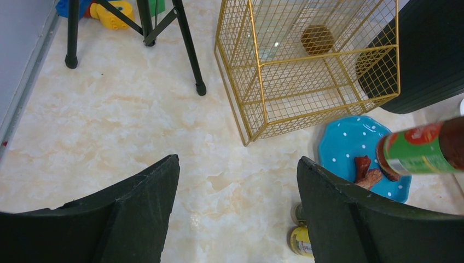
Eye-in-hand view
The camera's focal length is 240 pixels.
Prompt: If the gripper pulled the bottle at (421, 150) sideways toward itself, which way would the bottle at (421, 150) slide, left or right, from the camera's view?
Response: Left.

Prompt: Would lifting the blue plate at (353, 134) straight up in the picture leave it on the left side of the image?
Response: No.

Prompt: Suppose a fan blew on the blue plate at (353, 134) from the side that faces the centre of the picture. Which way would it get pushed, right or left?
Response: Right.

